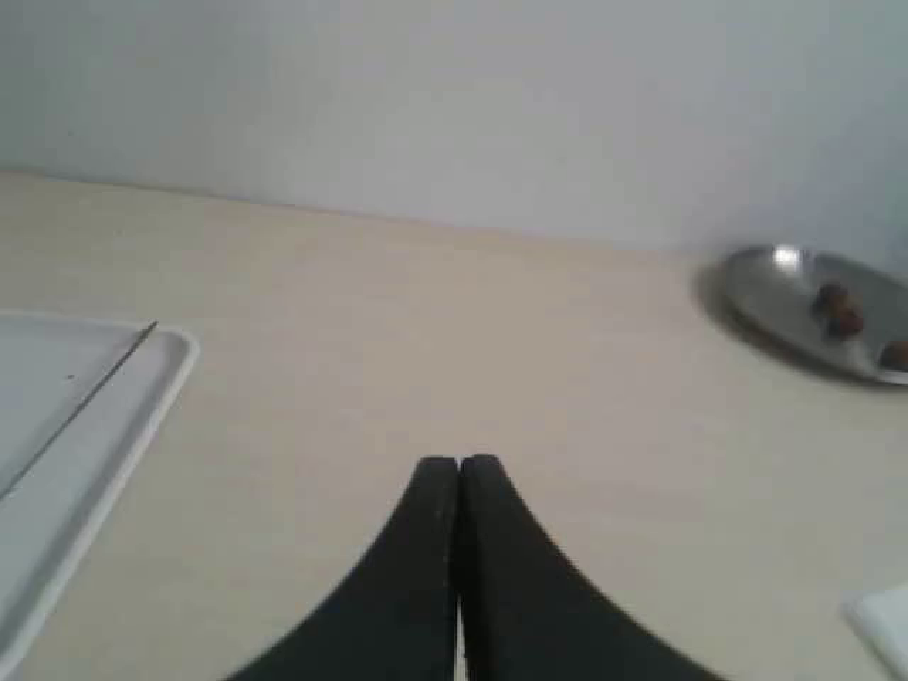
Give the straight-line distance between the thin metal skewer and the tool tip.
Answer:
~32.9 cm
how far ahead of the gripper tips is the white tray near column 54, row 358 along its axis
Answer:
~29.6 cm
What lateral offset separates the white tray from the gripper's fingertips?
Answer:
left by 24.1 cm
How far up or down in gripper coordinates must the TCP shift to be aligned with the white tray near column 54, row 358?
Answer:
down by 10.3 cm
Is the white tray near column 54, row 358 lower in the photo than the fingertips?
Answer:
no
